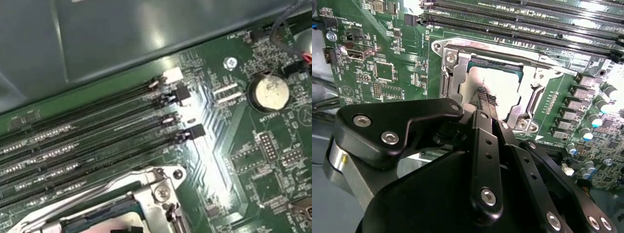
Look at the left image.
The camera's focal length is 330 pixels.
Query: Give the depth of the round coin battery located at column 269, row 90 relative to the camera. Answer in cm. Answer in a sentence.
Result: Measured from the camera, the round coin battery located at column 269, row 90 is 18.3 cm away.
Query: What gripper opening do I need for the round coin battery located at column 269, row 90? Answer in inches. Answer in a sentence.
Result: The true width of the round coin battery located at column 269, row 90 is 0.9 in.
